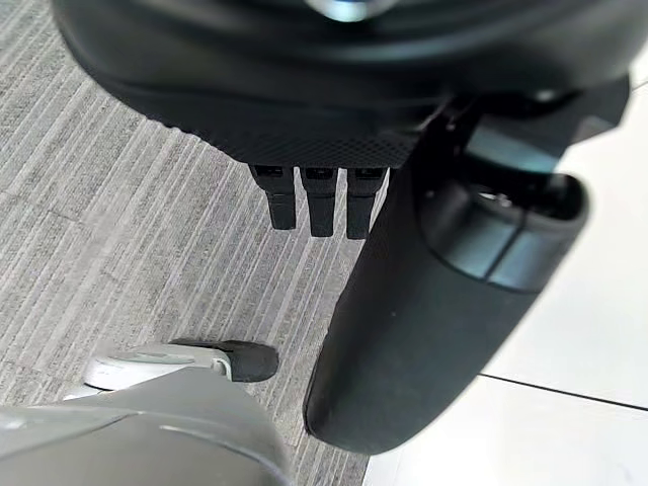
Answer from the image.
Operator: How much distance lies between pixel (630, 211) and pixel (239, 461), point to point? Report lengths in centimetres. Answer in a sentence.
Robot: A string stretched from pixel (630, 211) to pixel (239, 461) would measure 47.4 cm.
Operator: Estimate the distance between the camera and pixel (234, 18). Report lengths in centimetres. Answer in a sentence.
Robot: In this image, the depth of pixel (234, 18) is roughly 4.0 cm.
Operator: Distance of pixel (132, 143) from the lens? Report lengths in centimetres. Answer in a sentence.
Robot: The photo places pixel (132, 143) at a depth of 54.9 cm.
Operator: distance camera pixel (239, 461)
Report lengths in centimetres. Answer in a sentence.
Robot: Relative to the camera, pixel (239, 461) sits at a depth of 14.0 cm.
